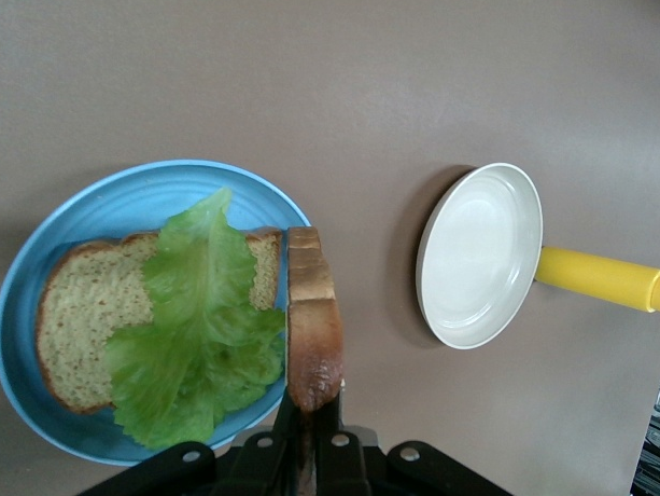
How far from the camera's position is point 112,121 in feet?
0.790

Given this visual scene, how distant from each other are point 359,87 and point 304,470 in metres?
0.281

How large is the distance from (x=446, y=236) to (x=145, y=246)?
0.934 ft

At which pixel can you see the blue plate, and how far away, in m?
(120, 198), 0.240 m

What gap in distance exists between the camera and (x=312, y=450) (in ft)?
0.427

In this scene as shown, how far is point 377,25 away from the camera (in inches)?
12.84

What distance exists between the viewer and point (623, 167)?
629 mm

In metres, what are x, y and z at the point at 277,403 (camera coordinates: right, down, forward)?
(-0.040, 0.117, 0.312)

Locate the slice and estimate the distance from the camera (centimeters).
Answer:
(312, 334), 14.1 centimeters

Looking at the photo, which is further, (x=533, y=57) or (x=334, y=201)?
(x=533, y=57)

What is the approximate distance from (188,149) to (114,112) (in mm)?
46

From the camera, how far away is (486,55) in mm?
402

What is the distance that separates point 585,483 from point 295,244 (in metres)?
1.008

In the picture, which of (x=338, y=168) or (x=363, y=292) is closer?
(x=338, y=168)

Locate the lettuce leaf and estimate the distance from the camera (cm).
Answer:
(200, 334), 26.4 cm

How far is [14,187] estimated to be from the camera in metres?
0.222

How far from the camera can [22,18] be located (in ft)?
0.689

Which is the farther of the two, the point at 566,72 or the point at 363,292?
the point at 566,72

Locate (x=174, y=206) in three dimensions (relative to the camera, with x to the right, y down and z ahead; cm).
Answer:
(-9.8, -2.6, 26.4)

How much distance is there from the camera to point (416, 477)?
0.099 m
